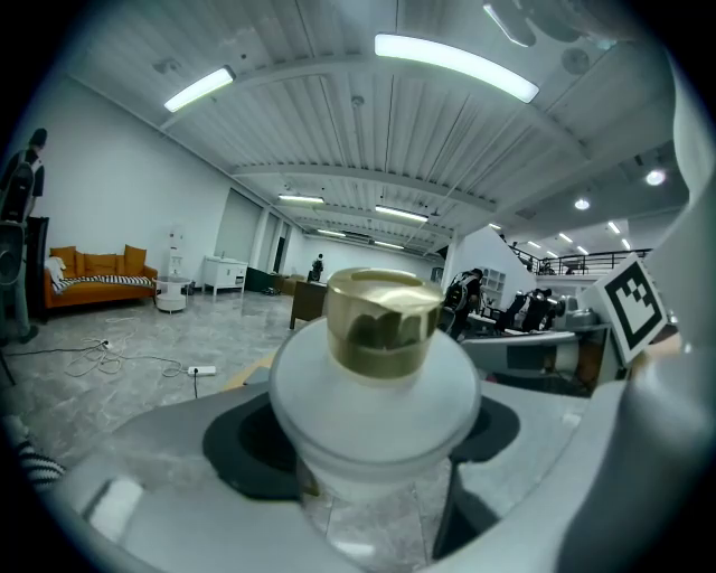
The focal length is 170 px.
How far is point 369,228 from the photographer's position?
190.80 inches

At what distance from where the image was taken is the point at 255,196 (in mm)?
3679

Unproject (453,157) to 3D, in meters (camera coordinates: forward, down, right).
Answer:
(1.702, -1.733, 1.187)

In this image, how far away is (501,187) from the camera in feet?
6.134

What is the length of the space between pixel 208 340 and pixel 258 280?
2.930 metres

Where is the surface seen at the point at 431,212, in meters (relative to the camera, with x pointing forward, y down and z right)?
(3.351, -1.712, 1.506)

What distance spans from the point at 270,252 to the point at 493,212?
18.551 ft

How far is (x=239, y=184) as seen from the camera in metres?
3.074

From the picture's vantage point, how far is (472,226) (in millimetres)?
3221

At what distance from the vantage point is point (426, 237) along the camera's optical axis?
15.048 ft

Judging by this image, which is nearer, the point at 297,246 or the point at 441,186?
the point at 441,186

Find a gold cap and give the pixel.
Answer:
(379, 318)

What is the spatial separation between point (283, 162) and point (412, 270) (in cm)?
415.5

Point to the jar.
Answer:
[375,385]

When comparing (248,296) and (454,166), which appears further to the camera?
(248,296)

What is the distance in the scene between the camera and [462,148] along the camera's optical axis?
150.6cm

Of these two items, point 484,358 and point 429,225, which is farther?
point 429,225

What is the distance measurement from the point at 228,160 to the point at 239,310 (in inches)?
118.17

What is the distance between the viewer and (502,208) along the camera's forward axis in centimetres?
216.2
